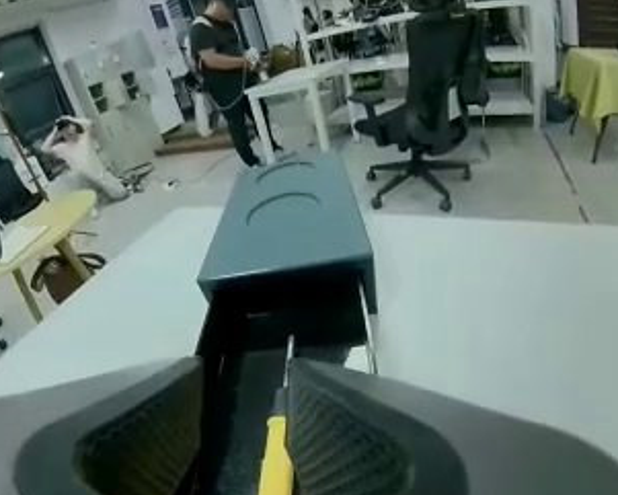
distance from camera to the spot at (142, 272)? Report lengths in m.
0.40 m
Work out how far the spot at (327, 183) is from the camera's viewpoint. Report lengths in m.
0.35 m
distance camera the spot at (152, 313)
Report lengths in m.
0.34 m
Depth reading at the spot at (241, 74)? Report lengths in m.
2.08 m
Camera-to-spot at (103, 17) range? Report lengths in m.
3.32 m
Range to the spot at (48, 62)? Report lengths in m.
3.05 m
